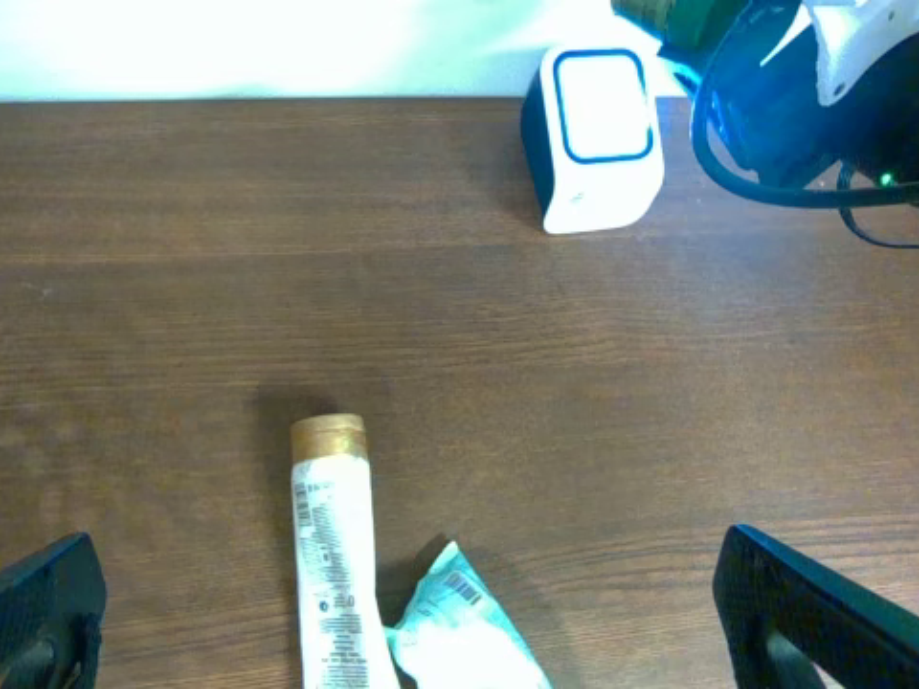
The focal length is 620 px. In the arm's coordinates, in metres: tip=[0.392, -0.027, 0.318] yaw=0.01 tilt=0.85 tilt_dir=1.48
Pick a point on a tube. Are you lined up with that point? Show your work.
Tube: pixel (345, 657)
Where the gripper would land, going straight down: (355, 587)
Error right in the image: about -0.004 m
Error up in the image: about -0.036 m
Image right, in the arm's axes = (cos(yaw), sin(yaw)) = (cos(0.01), sin(0.01)) = (1.000, 0.010)
Image up, in the arm's axes = (-sin(yaw), cos(yaw)) = (-0.010, 1.000)
Move = error right * image right + error up * image up = -0.004 * (1.000, 0.010) + (-0.036) * (-0.010, 1.000) = (-0.004, -0.036) m
Goal = tip + move = (0.392, -0.027) + (-0.004, -0.036) = (0.388, -0.063) m
Length of the move = sqrt((-0.004)^2 + (-0.036)^2) = 0.036 m
Lined up (within 0.02 m)? 0.036 >= 0.02, so no
